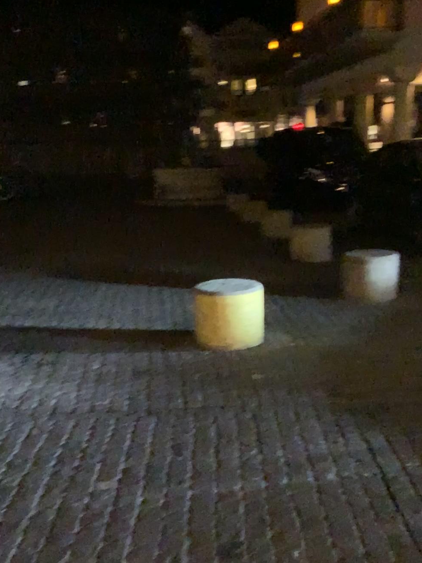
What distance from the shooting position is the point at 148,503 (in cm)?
272

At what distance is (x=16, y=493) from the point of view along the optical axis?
112 inches

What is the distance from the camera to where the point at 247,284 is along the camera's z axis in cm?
498

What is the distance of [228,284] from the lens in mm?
4979

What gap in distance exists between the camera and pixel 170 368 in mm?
4445

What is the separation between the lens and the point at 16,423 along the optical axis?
362cm

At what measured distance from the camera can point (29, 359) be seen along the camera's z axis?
471 centimetres

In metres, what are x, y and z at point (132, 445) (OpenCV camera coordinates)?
(-0.38, 0.79, 3.28)

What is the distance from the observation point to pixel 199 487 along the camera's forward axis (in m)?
2.84

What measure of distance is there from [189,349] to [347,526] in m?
2.46

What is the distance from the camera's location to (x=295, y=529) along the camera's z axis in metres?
2.48

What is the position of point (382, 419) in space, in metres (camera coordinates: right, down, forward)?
(0.90, 0.72, 3.49)

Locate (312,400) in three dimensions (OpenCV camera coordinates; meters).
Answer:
(0.57, 0.68, 3.82)
